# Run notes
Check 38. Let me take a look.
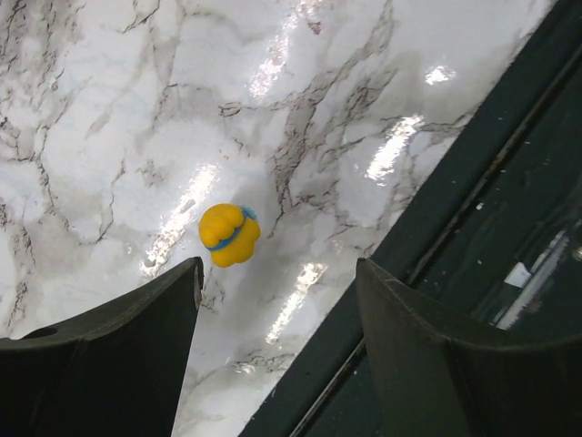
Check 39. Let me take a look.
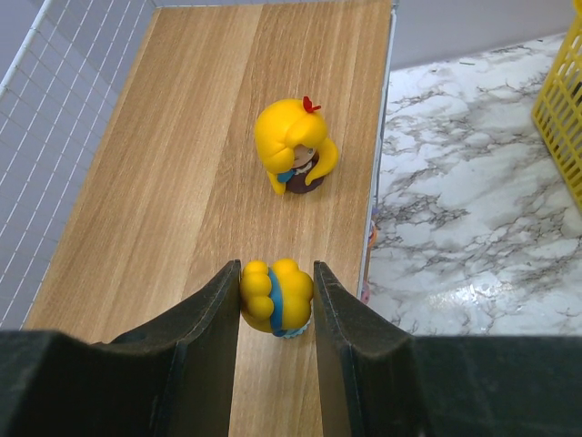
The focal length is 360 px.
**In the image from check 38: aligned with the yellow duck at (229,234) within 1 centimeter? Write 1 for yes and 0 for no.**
0

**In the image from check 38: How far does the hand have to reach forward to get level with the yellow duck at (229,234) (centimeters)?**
2.5 centimeters.

